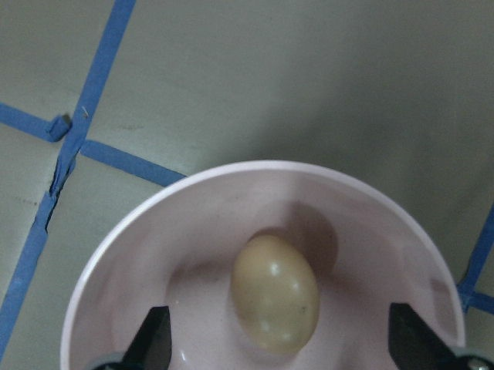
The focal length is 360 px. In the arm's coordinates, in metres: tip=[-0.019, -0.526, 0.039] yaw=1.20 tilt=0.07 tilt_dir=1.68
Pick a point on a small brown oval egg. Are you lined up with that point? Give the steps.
Small brown oval egg: pixel (273, 294)
Going straight down, the gripper lands at: (275, 309)
Gap right in the picture ≈ 0.000 m
Gap up in the picture ≈ 0.006 m
Picture right, in the arm's axes = (cos(yaw), sin(yaw)) = (cos(1.20), sin(1.20)) = (0.362, 0.932)
Picture up, in the arm's axes = (-sin(yaw), cos(yaw)) = (-0.932, 0.362)
Move = gap right × picture right + gap up × picture up = 0.000 × (0.362, 0.932) + 0.006 × (-0.932, 0.362) = (-0.006, 0.002) m
Target = tip + move = (-0.019, -0.526) + (-0.006, 0.002) = (-0.025, -0.524) m
Distance to move = √((-0.006)² + 0.002²) = 0.006 m
Lined up (within 0.02 m)? 0.006 < 0.02, so yes
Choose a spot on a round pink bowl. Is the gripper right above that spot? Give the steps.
Round pink bowl: pixel (193, 231)
Going straight down, the gripper lands at: (275, 309)
Gap right in the picture ≈ -0.039 m
Gap up in the picture ≈ 0.033 m
Picture right, in the arm's axes = (cos(yaw), sin(yaw)) = (cos(1.20), sin(1.20)) = (0.362, 0.932)
Picture up, in the arm's axes = (-sin(yaw), cos(yaw)) = (-0.932, 0.362)
Move = gap right × picture right + gap up × picture up = -0.039 × (0.362, 0.932) + 0.033 × (-0.932, 0.362) = (-0.045, -0.024) m
Target = tip + move = (-0.019, -0.526) + (-0.045, -0.024) = (-0.064, -0.550) m
Distance to move = √((-0.045)² + (-0.024)²) = 0.051 m
Lined up (within 0.02 m)? 0.051 ≥ 0.02, so no
